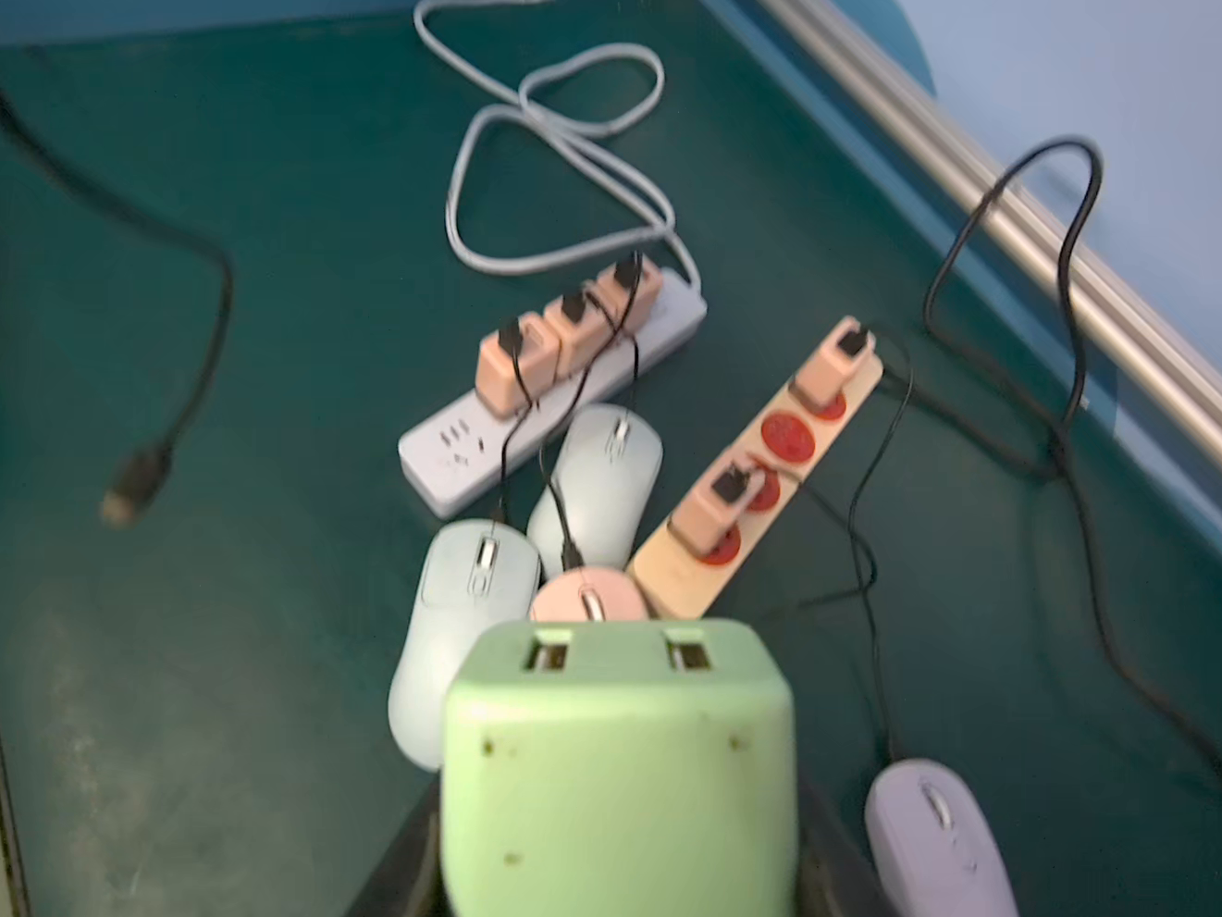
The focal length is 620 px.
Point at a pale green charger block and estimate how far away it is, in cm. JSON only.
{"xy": [622, 762], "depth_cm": 7.5}
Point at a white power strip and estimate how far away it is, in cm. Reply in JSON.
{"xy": [450, 453], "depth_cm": 36.2}
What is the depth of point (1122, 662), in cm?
43.0
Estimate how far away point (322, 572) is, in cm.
33.6
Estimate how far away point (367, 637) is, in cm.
32.5
